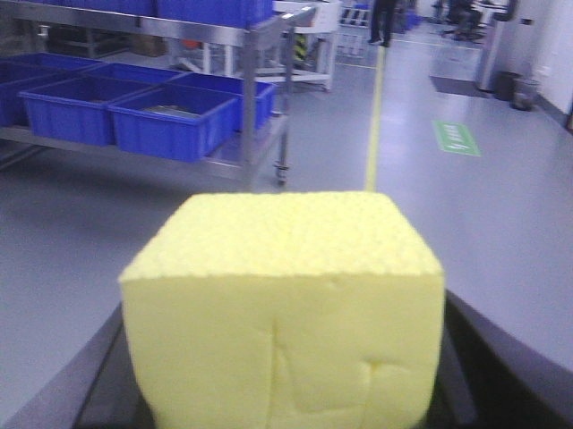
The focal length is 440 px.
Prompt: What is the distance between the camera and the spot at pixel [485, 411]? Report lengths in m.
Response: ~0.082 metres.

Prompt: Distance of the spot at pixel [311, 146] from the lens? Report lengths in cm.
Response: ~299.3 centimetres.

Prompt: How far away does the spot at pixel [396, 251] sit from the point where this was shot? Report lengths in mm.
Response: ~80 millimetres.

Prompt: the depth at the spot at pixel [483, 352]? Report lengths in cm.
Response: ~8.4 centimetres.

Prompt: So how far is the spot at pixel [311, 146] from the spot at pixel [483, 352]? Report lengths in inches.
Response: ~115.6 inches.

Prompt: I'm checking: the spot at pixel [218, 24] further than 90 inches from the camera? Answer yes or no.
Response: No.

